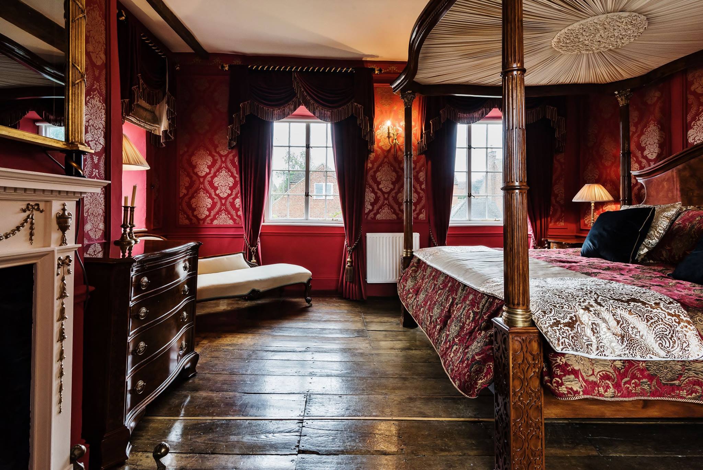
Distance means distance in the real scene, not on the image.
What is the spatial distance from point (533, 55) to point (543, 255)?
1580 mm

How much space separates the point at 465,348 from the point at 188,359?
1682mm

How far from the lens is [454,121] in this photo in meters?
4.47

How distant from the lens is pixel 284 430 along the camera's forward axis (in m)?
1.72

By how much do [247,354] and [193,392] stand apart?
589mm

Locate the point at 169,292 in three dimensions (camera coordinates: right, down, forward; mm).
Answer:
(-1007, 320, 1953)

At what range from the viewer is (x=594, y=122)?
4375 mm

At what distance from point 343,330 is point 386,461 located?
5.76 ft

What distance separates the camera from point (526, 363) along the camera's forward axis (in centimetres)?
131

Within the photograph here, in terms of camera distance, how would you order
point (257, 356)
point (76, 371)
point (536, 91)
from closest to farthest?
point (76, 371) → point (257, 356) → point (536, 91)

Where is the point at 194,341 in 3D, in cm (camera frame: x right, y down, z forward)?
(-111, 76, 250)

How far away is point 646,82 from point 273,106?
12.6 feet

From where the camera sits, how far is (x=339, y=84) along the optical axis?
4.41 m

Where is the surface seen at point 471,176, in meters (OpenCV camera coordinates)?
(1.67, -0.81, 4.89)

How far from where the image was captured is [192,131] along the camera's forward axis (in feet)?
14.6

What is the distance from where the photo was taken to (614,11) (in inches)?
86.6

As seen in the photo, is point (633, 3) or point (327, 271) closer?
point (633, 3)

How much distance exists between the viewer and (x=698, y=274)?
1.72 metres

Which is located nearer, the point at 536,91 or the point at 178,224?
the point at 536,91

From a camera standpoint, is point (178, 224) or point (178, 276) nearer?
point (178, 276)

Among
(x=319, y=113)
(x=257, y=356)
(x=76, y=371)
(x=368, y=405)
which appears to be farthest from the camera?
(x=319, y=113)

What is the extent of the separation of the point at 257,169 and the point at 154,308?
2.87m

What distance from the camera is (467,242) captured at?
15.7 feet
